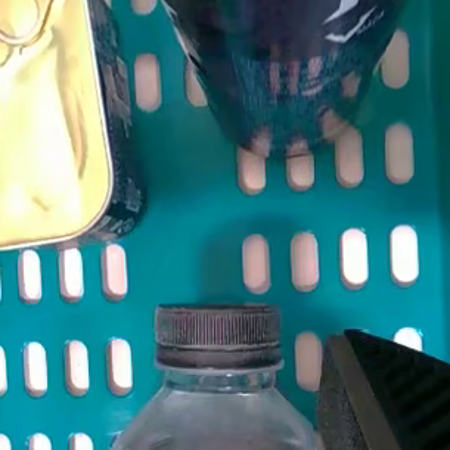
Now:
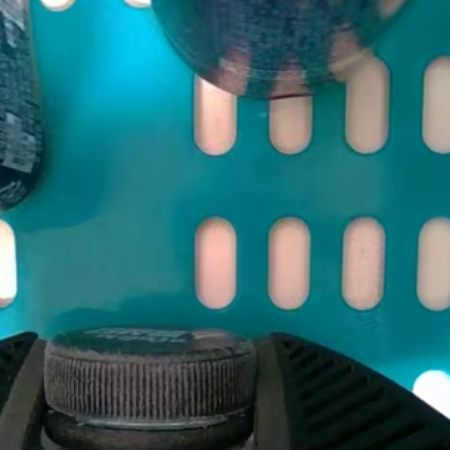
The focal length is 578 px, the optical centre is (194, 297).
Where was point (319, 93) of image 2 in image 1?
[317, 152]
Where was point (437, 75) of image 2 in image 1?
[393, 135]
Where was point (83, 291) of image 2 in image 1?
[171, 287]
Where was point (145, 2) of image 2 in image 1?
[203, 103]
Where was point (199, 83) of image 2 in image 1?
[240, 151]
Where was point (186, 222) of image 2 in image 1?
[235, 238]
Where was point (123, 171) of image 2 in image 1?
[194, 208]
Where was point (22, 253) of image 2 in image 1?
[131, 264]
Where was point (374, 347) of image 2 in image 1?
[364, 313]
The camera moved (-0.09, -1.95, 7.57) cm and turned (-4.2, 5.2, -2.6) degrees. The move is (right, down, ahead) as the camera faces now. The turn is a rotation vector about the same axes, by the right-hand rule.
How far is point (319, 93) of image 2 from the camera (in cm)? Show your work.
In image 1: (317, 152)
Lens distortion: small
With the camera's turn undone = (317, 152) rotated by (4.2, -5.2, 2.6) degrees = (272, 113)
Parallax in x = 272 - 319 = -47 px
Pixels from centre = 272 - 194 = 78 px
Depth = (focal length * move right - pixels from centre * move ahead) / parallax = (578 * (-0.09) - 78 * 7.57) / (-47) = (-52.02 - 590.46) / (-47) = -642.48 / (-47) = 13.7 cm
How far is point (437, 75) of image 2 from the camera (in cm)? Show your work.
In image 1: (393, 135)
Lens distortion: small
With the camera's turn undone = (393, 135) rotated by (4.2, -5.2, 2.6) degrees = (348, 101)
Parallax in x = 348 - 437 = -89 px
Pixels from centre = 348 - 194 = 154 px
Depth = (focal length * move right - pixels from centre * move ahead) / parallax = (578 * (-0.09) - 154 * 7.57) / (-89) = (-52.02 - 1165.78) / (-89) = -1217.8 / (-89) = 13.7 cm
